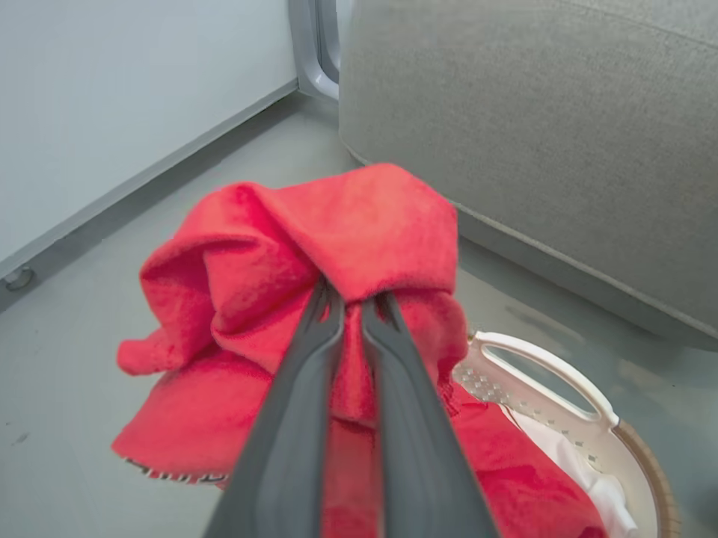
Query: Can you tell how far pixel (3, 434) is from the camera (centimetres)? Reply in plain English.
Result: From where the picture was taken, pixel (3, 434) is about 37.7 cm away.
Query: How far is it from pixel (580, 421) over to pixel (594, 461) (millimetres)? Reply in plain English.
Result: A straight line from pixel (580, 421) to pixel (594, 461) would be 35 mm long.
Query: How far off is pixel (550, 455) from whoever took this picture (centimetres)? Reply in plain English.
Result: Relative to the camera, pixel (550, 455) sits at a depth of 31.0 cm.
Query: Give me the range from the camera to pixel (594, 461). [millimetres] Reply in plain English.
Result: The distance between the lens and pixel (594, 461) is 295 mm.
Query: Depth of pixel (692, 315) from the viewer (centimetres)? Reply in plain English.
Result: The range from the camera to pixel (692, 315) is 35.4 cm.
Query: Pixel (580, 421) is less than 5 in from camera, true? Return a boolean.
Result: false
